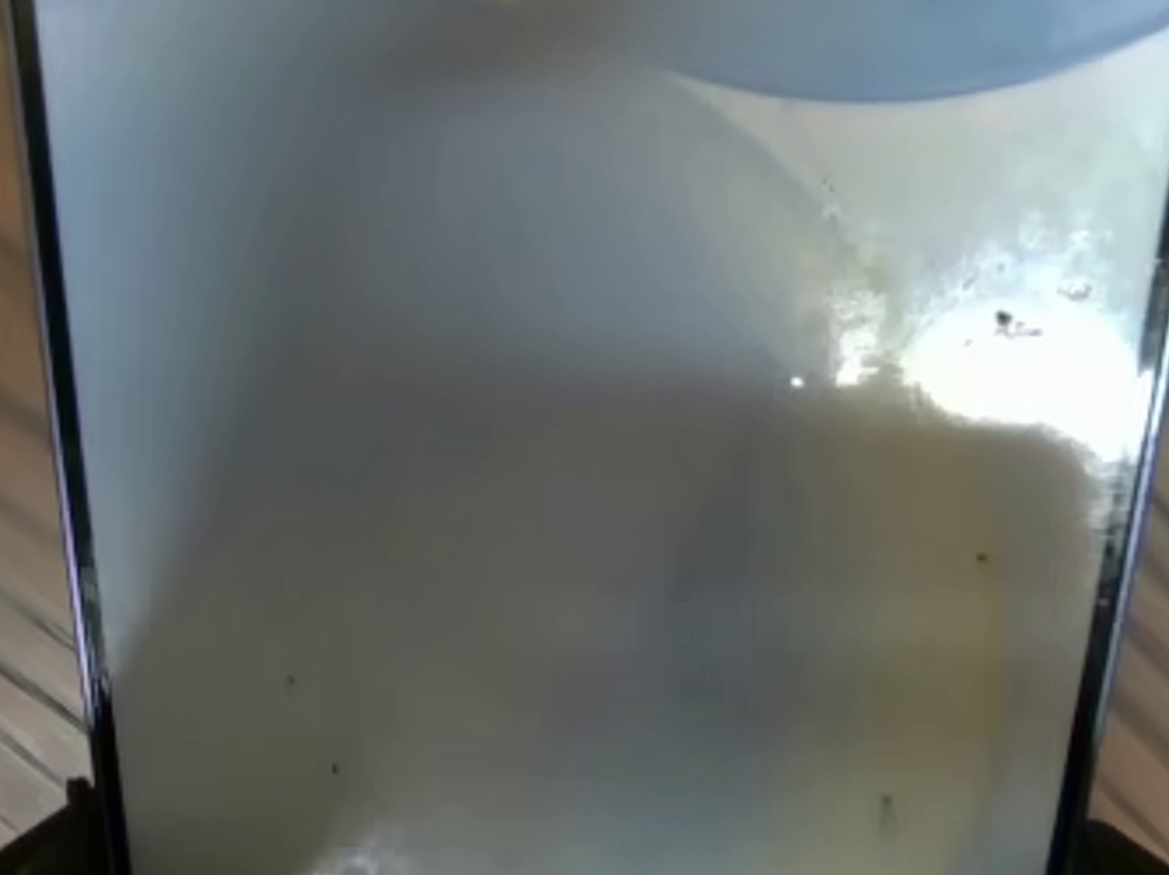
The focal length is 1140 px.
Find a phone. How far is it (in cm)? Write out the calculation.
Position in the image: (617, 169)
Opposite edges: (61, 469), (1149, 469)
Span in the image = 1149 − 61 = 1088 px
Real span ≈ 7.5 cm
Depth = focal length × real span / span in the image = 1140 × 7.5 / 1088 = 7.9 cm
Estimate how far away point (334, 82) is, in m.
0.071
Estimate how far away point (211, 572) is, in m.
0.081
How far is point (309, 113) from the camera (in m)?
0.072
